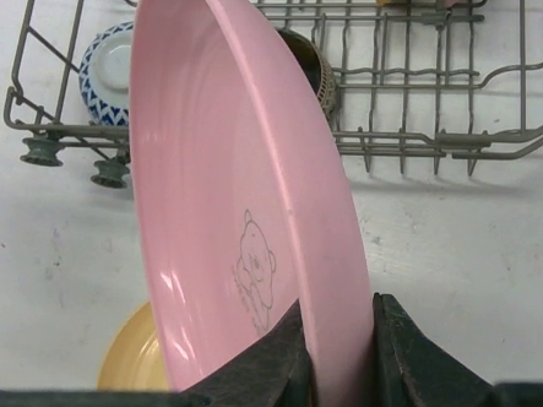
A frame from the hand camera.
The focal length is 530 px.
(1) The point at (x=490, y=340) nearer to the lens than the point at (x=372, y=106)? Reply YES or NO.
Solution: YES.
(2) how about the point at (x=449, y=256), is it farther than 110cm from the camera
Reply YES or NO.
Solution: NO.
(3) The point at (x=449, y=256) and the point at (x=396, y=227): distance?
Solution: Roughly 5.1cm.
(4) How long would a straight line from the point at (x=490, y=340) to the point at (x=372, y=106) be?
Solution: Roughly 22.9cm.
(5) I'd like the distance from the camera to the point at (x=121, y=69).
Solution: Roughly 46.9cm.
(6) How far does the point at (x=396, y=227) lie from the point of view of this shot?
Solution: Roughly 44.9cm.
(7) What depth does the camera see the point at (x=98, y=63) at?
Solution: Roughly 48.0cm.
